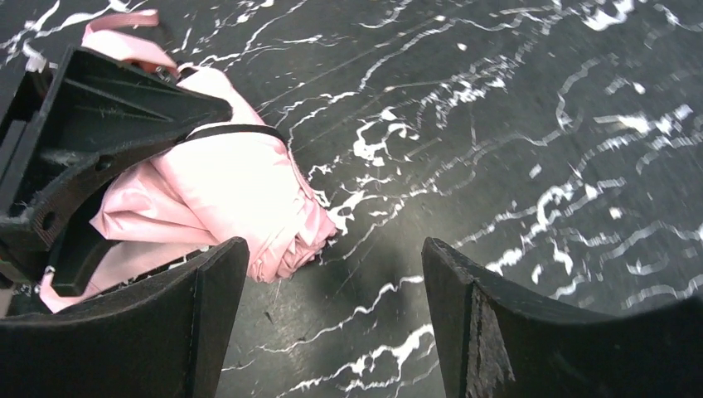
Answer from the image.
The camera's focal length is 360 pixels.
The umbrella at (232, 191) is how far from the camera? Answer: 8 in
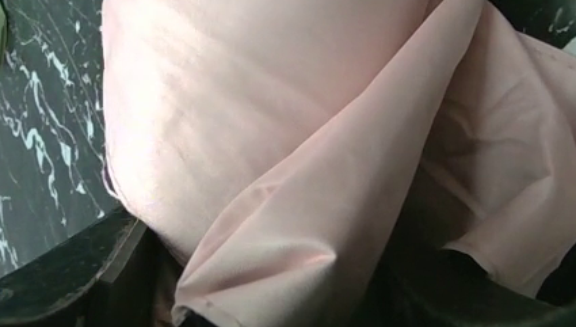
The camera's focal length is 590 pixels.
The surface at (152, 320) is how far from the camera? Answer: 4 in
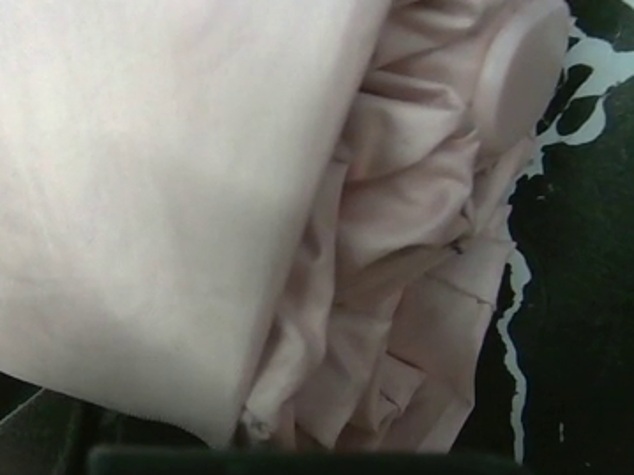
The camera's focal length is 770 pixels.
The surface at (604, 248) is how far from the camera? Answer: 4 in
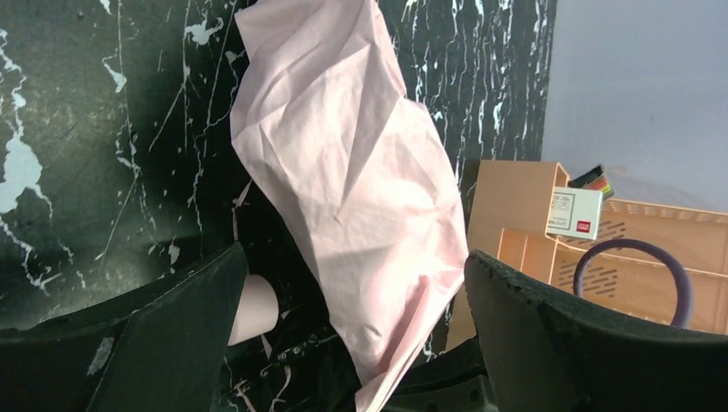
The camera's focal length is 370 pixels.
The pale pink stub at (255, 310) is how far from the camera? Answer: 7 in
